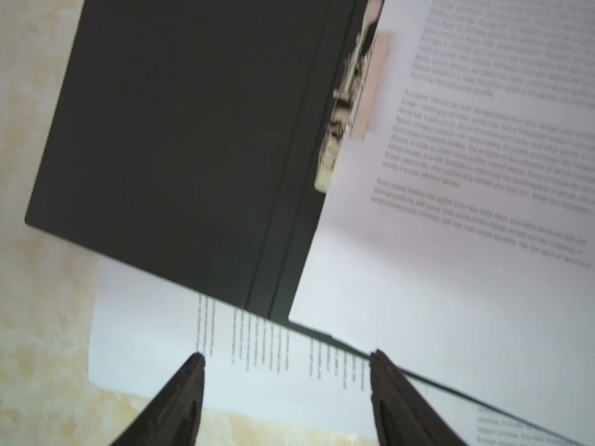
<question>depth of pixel x=366, y=231
Measure in cm.</question>
<answer>18.9 centimeters.</answer>
<question>I'm checking: pixel x=369, y=39 further than 10 centimeters from the camera? (Y/N)</question>
<answer>Y.</answer>
<question>whats closer to the camera pixel x=157, y=160 or pixel x=533, y=126</question>
<answer>Pixel x=533, y=126.</answer>
